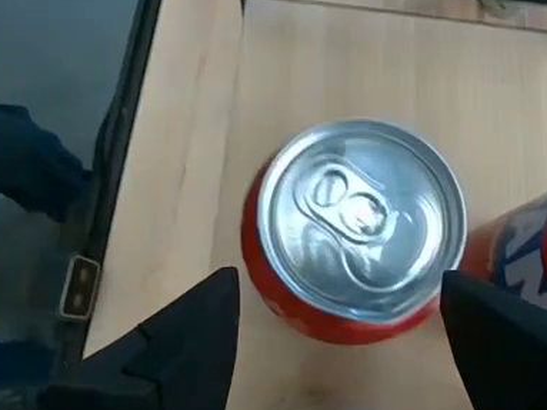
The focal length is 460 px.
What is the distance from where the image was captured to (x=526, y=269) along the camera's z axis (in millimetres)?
150

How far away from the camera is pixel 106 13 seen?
145.3 cm

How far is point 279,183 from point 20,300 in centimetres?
126.9

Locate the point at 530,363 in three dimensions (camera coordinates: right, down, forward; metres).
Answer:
(0.040, 0.025, 0.069)

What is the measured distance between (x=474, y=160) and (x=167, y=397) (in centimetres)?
23.5

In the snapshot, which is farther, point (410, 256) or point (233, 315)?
point (410, 256)

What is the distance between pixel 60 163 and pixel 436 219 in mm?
856

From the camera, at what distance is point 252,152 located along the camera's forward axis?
0.254 m

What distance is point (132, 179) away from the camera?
0.403m

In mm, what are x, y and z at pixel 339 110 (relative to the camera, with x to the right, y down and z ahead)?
(38, -53, 261)

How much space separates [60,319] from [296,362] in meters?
0.187

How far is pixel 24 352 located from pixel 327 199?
36.51 inches

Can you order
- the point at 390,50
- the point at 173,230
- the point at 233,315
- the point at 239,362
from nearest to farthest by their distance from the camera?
1. the point at 233,315
2. the point at 239,362
3. the point at 390,50
4. the point at 173,230

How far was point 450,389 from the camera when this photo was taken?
22.2cm

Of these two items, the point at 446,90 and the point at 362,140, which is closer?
the point at 362,140

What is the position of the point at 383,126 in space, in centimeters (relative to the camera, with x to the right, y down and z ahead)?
(3.0, -2.1, 12.4)

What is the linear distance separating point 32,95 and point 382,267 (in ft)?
4.890

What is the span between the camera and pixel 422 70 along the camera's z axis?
268 mm

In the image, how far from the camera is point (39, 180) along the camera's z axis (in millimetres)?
824

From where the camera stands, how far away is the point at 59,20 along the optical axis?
144.8 cm

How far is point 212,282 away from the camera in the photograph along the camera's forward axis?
9.6 cm

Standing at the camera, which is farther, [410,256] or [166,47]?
[166,47]

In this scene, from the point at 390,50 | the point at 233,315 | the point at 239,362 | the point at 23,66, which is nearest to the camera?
the point at 233,315
